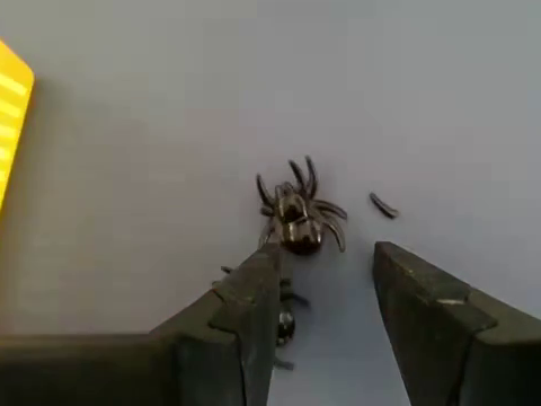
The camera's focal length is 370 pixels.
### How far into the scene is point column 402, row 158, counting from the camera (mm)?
113 mm

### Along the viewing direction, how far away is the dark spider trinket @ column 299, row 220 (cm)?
11.1 cm

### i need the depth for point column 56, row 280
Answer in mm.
124 mm

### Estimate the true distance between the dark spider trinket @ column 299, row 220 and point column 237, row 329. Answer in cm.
5.5 cm

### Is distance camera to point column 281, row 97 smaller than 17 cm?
yes

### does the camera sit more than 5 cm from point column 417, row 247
yes

